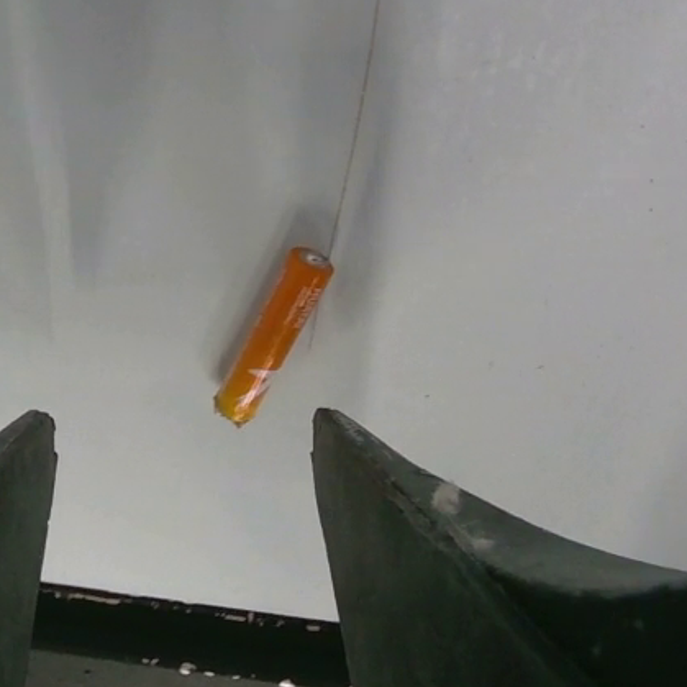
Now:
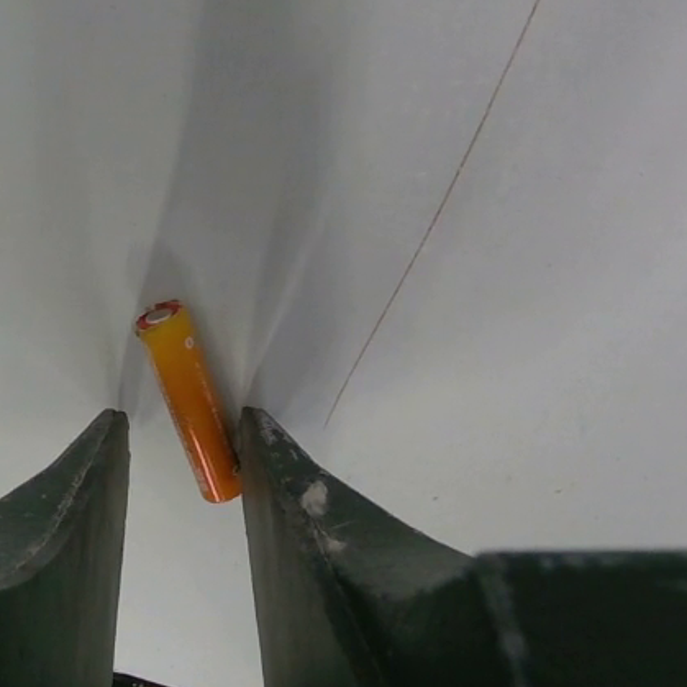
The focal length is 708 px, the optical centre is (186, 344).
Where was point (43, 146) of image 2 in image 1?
[6, 163]
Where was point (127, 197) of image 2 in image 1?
[86, 189]
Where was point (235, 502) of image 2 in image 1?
[251, 434]
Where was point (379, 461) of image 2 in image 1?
[368, 372]
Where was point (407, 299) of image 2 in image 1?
[352, 223]
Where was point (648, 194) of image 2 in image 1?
[547, 77]
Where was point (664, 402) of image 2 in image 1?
[618, 265]
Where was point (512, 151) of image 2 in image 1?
[409, 69]
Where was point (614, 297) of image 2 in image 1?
[542, 179]
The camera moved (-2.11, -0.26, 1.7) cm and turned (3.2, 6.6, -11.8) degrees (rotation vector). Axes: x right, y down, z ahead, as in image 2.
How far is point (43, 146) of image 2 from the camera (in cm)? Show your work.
Same point in image 1: (6, 163)
Lens distortion: small
Corrected for the turn = (6, 163) rotated by (-3.2, -6.6, 11.8) degrees = (-42, 157)
Disparity in x = -42 - 43 = -85 px
Pixels from centre = -42 - 186 = -228 px
Depth = (focal length * move right - pixels from centre * move ahead) / disparity = (708 * (-2.11) - (-228) * 1.7) / (-85) = (-1493.88 - (-387.6)) / (-85) = -1106.28 / (-85) = 13.0 cm
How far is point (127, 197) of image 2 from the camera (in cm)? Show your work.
Same point in image 1: (86, 189)
Lens distortion: small
Corrected for the turn = (86, 189) rotated by (-3.2, -6.6, 11.8) degrees = (34, 201)
Disparity in x = 34 - 127 = -93 px
Pixels from centre = 34 - 186 = -152 px
Depth = (focal length * move right - pixels from centre * move ahead) / disparity = (708 * (-2.11) - (-152) * 1.7) / (-93) = (-1493.88 - (-258.4)) / (-93) = -1235.48 / (-93) = 13.3 cm
